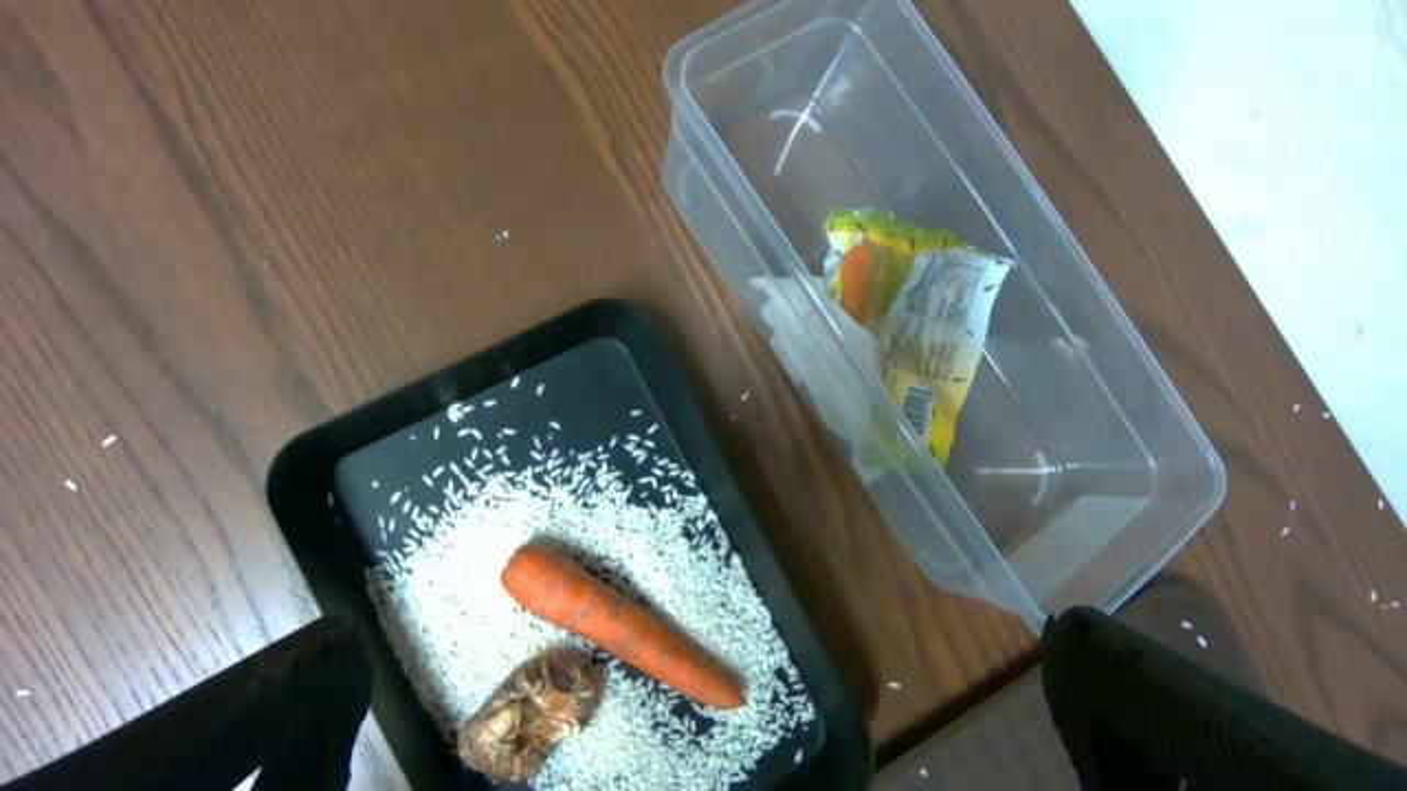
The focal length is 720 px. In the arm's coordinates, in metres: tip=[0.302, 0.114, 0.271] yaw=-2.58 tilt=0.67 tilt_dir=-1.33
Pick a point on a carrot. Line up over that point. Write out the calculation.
Carrot: at (550, 583)
Where the gripper would land: (570, 552)
Gap right in the picture ≈ -0.011 m
Gap up in the picture ≈ -0.013 m
Picture right, in the arm's axes = (cos(yaw), sin(yaw)) = (cos(-2.58), sin(-2.58)) = (-0.846, -0.533)
Picture up, in the arm's axes = (-sin(yaw), cos(yaw)) = (0.533, -0.846)
Move = gap right × picture right + gap up × picture up = -0.011 × (-0.846, -0.533) + (-0.013) × (0.533, -0.846) = (0.002, 0.017) m
New position = tip + move = (0.302, 0.114) + (0.002, 0.017) = (0.304, 0.131) m
Distance to move = √(0.002² + 0.017²) = 0.017 m
Lined up before the move (within 0.02 m)? 0.017 < 0.02, so yes
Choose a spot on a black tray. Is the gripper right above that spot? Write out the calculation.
Black tray: at (335, 539)
Where the gripper would land: (570, 552)
Gap right in the picture ≈ -0.111 m
Gap up in the picture ≈ 0.006 m
Picture right, in the arm's axes = (cos(yaw), sin(yaw)) = (cos(-2.58), sin(-2.58)) = (-0.846, -0.533)
Picture up, in the arm's axes = (-sin(yaw), cos(yaw)) = (0.533, -0.846)
Move = gap right × picture right + gap up × picture up = -0.111 × (-0.846, -0.533) + 0.006 × (0.533, -0.846) = (0.097, 0.054) m
New position = tip + move = (0.302, 0.114) + (0.097, 0.054) = (0.399, 0.168) m
Distance to move = √(0.097² + 0.054²) = 0.111 m
Lined up (within 0.02 m)? 0.111 ≥ 0.02, so no
